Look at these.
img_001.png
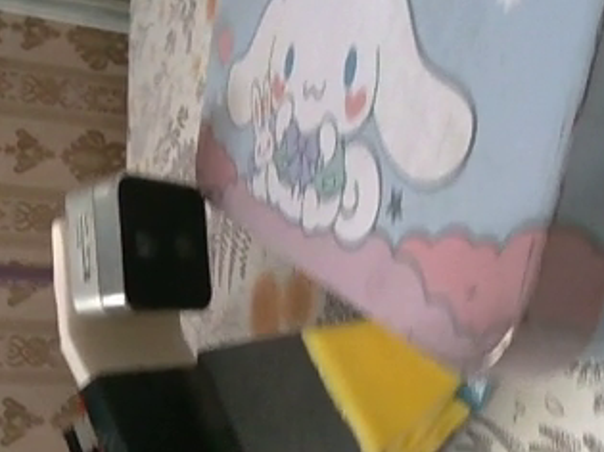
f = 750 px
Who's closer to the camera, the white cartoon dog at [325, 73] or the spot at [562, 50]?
The spot at [562, 50]
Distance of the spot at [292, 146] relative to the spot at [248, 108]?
32 mm
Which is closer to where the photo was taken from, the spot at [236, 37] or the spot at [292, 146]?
The spot at [292, 146]
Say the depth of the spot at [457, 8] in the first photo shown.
125 mm
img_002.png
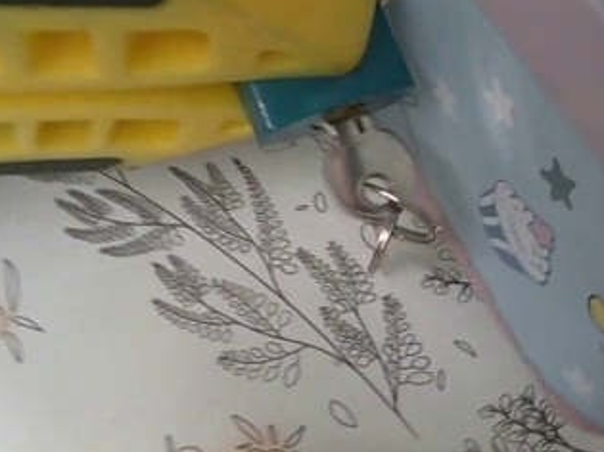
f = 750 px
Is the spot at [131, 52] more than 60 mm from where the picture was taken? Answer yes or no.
Yes
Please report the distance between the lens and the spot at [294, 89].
105 mm
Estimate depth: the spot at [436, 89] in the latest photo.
115 mm
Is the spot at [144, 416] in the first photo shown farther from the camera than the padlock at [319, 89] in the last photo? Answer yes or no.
Yes
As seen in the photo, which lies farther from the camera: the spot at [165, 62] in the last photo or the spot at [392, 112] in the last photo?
The spot at [392, 112] in the last photo
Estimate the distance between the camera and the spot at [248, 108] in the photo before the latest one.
205 mm
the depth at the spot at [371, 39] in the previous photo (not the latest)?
149 mm
